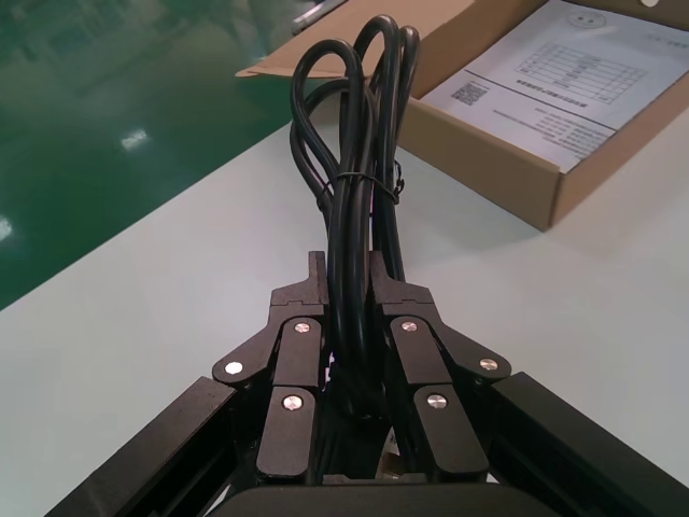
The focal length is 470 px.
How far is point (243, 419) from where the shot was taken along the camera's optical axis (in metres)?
0.104

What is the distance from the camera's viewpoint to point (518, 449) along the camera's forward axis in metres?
0.099

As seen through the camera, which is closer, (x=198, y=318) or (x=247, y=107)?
(x=198, y=318)

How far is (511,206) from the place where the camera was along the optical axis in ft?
1.058

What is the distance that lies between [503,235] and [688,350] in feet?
0.386

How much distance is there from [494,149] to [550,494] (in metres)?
0.242

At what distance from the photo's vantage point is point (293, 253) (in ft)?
1.162

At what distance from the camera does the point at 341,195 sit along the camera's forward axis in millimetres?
154

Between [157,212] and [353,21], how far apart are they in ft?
0.963

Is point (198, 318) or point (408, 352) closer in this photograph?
point (408, 352)

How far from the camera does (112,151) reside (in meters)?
0.513

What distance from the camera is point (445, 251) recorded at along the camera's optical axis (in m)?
0.322

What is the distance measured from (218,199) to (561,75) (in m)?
0.308

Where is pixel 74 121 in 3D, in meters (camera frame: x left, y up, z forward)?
(0.348, 0.178, 0.584)

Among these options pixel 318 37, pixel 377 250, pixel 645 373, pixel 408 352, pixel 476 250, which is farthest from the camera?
pixel 318 37

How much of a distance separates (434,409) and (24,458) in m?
0.337

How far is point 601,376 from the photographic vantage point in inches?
9.94

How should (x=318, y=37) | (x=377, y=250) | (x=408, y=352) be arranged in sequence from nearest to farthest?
(x=408, y=352) → (x=377, y=250) → (x=318, y=37)

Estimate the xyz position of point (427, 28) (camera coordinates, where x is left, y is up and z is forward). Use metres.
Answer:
(-0.070, 0.195, 0.403)

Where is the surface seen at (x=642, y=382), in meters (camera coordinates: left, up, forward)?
(-0.152, -0.064, 0.246)

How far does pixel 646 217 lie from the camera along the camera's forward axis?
301mm

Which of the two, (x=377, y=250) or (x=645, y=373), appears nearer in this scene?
(x=377, y=250)

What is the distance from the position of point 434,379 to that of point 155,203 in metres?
0.399
